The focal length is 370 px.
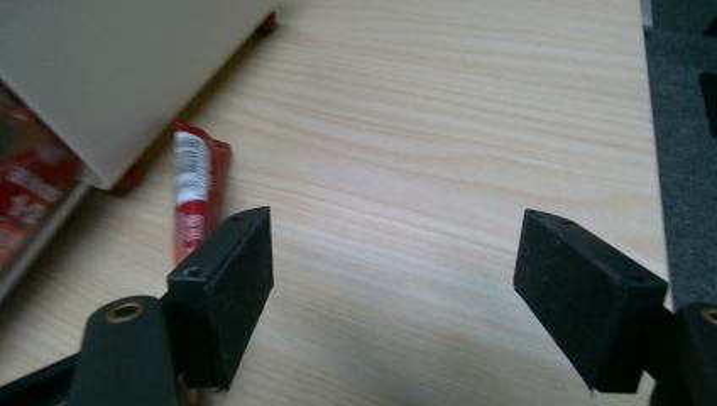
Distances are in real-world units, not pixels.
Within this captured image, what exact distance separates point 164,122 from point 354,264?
0.098 meters

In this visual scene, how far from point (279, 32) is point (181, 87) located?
0.296ft

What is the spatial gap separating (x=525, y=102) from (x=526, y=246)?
4.55 inches

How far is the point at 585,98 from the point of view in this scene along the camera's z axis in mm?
182

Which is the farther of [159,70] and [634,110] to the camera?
[634,110]

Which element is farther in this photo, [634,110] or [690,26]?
[690,26]

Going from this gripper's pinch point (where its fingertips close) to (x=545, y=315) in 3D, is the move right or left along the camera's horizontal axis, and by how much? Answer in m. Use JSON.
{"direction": "right", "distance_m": 0.035}

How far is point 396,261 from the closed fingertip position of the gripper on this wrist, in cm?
2.8

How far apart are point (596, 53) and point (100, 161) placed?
0.245m

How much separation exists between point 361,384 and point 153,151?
13.6 centimetres

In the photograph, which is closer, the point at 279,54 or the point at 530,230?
the point at 530,230

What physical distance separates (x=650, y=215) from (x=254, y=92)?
0.611 ft

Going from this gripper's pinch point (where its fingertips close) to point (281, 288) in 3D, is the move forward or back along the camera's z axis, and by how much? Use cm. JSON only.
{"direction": "forward", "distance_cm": 1.8}

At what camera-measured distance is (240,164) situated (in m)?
0.163

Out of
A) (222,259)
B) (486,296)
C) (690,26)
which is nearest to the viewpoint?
(222,259)

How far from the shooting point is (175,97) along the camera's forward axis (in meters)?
0.153

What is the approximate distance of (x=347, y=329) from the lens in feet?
0.398

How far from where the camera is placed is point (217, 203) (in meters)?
0.141

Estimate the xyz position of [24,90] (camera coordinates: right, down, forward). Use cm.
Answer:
(-9.1, -3.1, 10.0)

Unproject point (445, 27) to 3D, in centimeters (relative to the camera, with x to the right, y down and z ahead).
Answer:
(5.3, -10.5, 22.1)

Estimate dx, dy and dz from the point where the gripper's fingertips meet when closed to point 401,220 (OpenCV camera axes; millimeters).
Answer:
(8, 1, 33)

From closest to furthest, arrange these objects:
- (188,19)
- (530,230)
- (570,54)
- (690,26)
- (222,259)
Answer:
(222,259) → (530,230) → (188,19) → (570,54) → (690,26)

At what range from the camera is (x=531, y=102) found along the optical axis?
0.596 feet

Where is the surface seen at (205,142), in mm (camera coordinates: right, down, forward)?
(-61, -24, 146)

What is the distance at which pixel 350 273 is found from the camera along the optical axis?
133mm

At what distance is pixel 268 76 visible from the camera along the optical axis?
19.7cm

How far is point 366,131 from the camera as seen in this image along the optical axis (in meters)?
0.173
